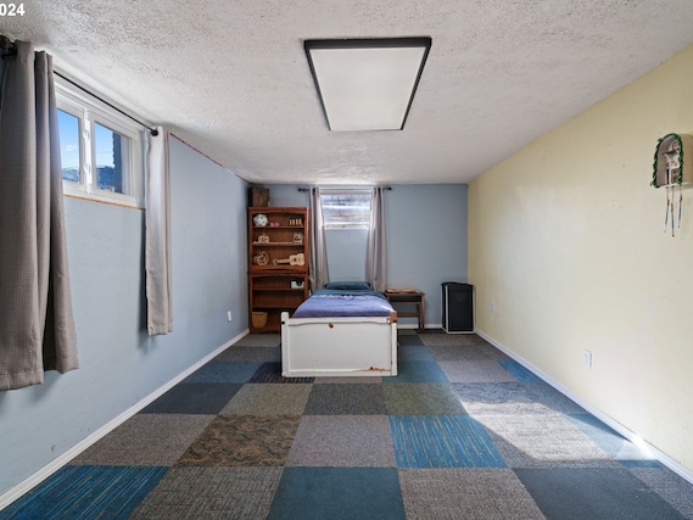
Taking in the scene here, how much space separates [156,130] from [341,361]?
2.39 metres

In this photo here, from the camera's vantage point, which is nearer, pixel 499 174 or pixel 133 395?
pixel 133 395

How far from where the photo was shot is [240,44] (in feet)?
5.06

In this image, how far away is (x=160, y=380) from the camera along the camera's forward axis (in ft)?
8.46

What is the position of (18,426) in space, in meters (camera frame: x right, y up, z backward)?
(-1.52, -0.77, -1.56)

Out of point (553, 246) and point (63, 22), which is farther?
point (553, 246)

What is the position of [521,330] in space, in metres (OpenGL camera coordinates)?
(1.74, -0.70, -3.11)

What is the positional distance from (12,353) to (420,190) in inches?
173

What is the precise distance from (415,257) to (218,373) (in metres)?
3.02

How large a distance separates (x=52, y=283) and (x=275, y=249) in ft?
10.3

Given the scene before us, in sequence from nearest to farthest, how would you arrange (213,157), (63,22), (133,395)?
(63,22)
(133,395)
(213,157)

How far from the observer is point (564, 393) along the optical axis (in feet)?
7.87

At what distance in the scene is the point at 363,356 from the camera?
2.89m

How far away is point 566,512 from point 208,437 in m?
1.88

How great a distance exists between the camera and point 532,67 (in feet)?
5.53

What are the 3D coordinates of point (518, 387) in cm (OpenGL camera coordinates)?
(140, -104, -255)

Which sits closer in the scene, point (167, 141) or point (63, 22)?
point (63, 22)

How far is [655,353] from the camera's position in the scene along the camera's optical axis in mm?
1660

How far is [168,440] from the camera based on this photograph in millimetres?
1961

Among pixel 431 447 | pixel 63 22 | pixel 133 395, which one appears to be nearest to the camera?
pixel 63 22

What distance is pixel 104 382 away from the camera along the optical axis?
6.68ft

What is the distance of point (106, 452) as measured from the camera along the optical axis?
6.08ft

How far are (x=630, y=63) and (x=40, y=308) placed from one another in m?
3.19
